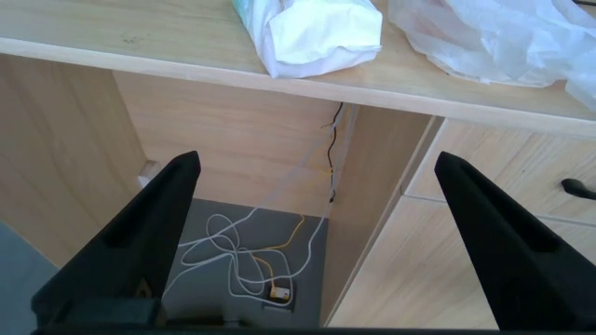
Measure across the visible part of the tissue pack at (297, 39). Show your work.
Physical size ≈ 12.4 cm
Endpoints: (252, 39), (380, 39)
Size in the image = 380 − 252 = 128 px
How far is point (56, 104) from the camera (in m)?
0.71
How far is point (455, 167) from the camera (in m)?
0.12
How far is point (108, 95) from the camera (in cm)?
85.1
